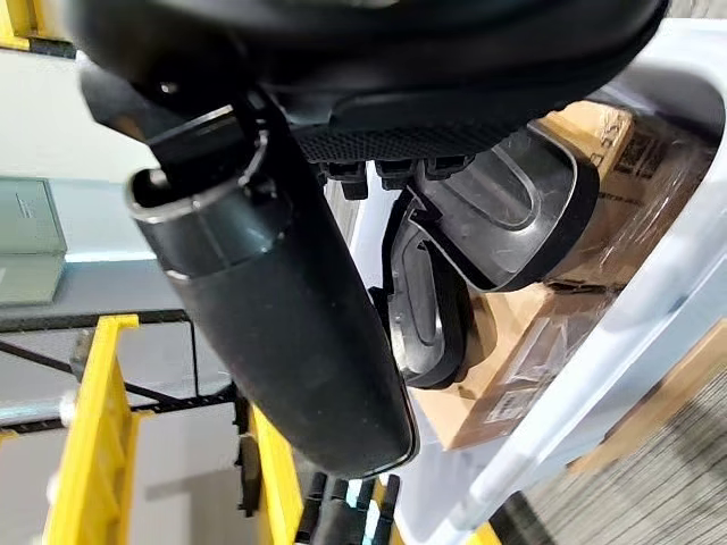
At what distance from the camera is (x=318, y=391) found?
0.068m

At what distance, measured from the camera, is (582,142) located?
0.270m

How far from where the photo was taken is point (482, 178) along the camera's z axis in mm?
345

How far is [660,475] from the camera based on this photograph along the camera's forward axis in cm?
54.8

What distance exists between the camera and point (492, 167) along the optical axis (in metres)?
0.335

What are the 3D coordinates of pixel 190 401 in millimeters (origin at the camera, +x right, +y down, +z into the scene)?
(-607, 433, 1227)

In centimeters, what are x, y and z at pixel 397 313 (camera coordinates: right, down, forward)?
(4.8, 4.3, 44.3)

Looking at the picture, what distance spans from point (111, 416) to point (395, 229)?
855mm

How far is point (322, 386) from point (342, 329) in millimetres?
13

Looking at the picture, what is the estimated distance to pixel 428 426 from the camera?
524 millimetres

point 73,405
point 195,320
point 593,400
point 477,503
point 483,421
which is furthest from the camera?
point 73,405

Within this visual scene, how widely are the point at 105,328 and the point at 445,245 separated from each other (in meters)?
0.990

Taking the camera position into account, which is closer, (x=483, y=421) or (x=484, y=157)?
(x=484, y=157)

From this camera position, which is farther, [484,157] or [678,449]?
[678,449]

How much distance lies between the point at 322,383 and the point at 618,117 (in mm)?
304

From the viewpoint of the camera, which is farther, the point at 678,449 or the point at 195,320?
the point at 678,449

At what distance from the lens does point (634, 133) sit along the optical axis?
25.3 centimetres

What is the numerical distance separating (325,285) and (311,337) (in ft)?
0.033

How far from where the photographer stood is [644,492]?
567 mm

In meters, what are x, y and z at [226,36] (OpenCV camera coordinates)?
(-0.017, -0.032, 0.045)

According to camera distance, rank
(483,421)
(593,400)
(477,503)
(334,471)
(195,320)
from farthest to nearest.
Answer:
1. (483,421)
2. (477,503)
3. (593,400)
4. (334,471)
5. (195,320)

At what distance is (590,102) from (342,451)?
31.6 centimetres

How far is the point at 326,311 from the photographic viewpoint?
0.062 m
